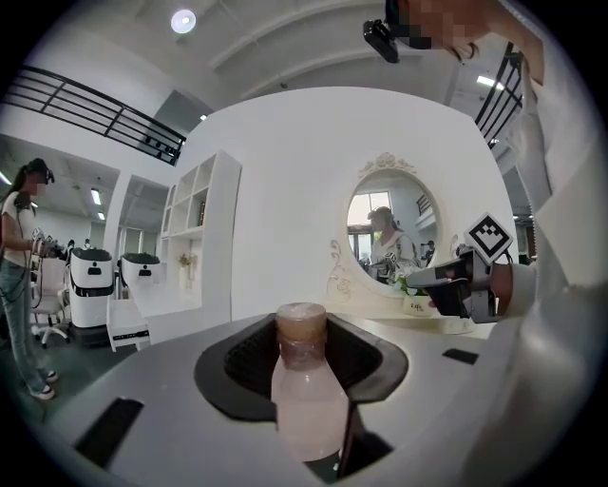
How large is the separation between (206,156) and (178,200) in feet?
2.43

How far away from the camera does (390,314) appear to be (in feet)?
1.62

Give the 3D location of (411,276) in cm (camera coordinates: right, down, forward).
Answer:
(19.8, 6.0, 22.0)

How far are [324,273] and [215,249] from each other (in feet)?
2.39

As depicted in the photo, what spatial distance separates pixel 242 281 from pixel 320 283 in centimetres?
55.5

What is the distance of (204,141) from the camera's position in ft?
5.17

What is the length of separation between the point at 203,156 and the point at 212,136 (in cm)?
34.5

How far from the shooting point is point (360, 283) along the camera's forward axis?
24.65 inches

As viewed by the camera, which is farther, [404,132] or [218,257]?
[218,257]

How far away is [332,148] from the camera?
77.1 cm

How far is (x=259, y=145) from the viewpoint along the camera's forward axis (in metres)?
1.05

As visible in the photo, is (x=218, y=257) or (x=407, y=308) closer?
(x=407, y=308)

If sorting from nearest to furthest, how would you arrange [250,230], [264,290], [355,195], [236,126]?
[355,195]
[264,290]
[250,230]
[236,126]

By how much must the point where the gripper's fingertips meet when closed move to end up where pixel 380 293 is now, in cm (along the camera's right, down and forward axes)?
(34.4, 17.3, 47.3)

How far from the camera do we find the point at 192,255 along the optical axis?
1.18 meters

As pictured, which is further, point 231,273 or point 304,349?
point 231,273

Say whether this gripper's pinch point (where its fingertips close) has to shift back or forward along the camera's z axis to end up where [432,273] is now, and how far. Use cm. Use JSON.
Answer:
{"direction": "forward", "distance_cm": 7.5}

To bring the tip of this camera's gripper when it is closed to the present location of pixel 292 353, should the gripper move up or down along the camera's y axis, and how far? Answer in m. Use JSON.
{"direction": "down", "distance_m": 0.032}

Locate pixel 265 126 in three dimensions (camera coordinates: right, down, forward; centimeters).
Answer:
(-33.4, -105.4, 106.7)

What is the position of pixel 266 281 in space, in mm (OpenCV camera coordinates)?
(-224, 234, 860)

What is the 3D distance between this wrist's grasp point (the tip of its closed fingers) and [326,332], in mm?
21

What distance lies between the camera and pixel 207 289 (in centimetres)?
80.8

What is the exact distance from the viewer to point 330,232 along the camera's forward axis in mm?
732

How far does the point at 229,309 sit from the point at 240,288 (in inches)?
8.30

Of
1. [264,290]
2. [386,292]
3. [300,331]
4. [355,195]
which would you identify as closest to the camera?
[300,331]

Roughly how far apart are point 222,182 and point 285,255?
72.6 centimetres

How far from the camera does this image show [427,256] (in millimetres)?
535
